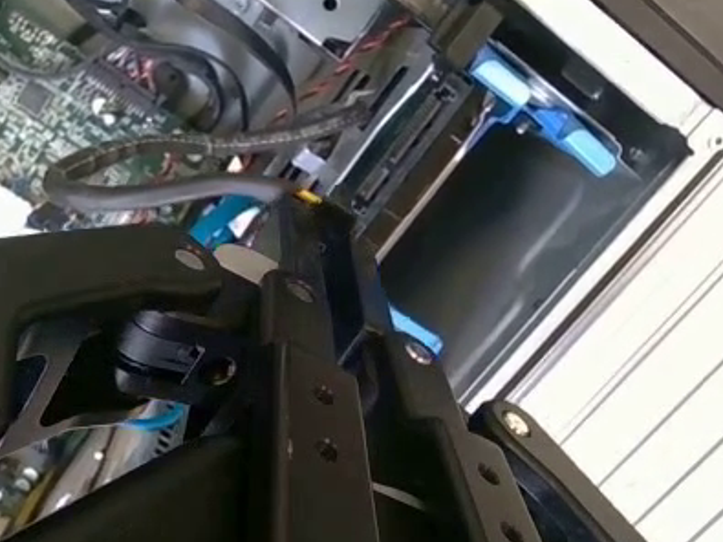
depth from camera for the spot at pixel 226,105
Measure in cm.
32.6

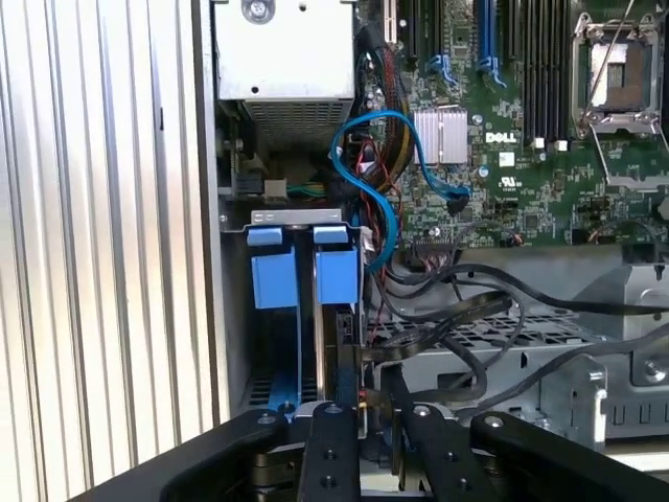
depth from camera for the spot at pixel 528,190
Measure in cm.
35.3

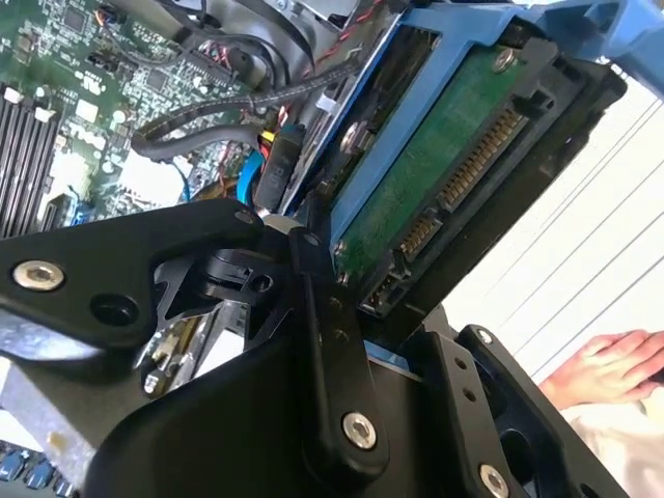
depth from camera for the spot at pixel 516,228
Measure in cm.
35.7

